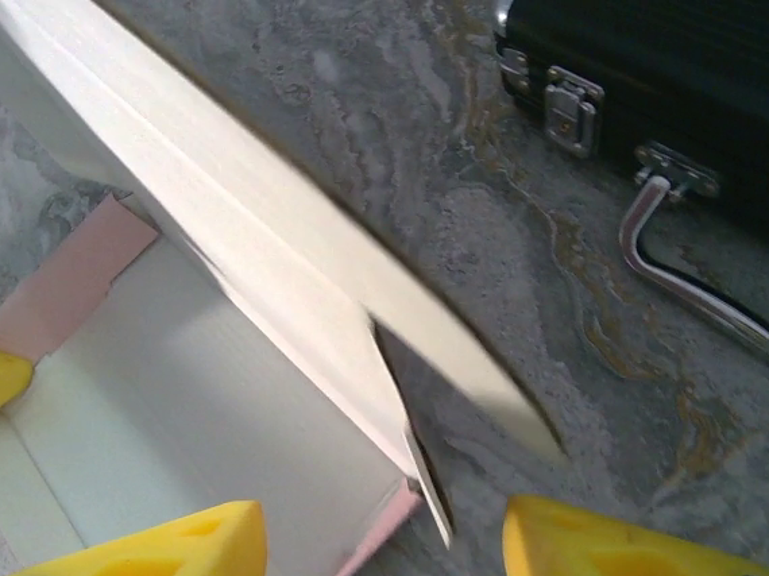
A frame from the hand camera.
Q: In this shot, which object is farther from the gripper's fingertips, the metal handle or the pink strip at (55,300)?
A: The pink strip.
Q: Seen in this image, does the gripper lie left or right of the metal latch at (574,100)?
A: Left.
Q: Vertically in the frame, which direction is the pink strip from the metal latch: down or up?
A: Down.
